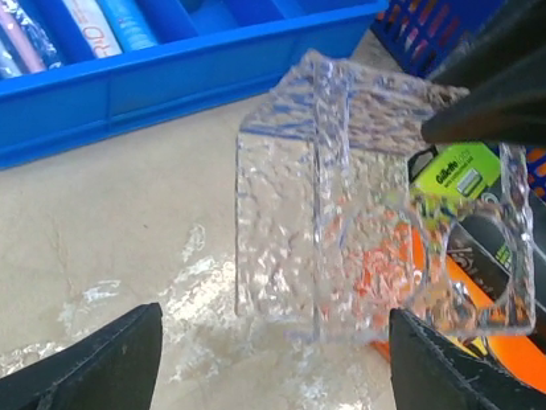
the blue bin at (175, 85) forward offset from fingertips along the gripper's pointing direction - 263 millimeters
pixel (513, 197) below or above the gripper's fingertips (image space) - Above
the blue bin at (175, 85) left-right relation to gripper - Left
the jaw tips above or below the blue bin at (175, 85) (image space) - Below
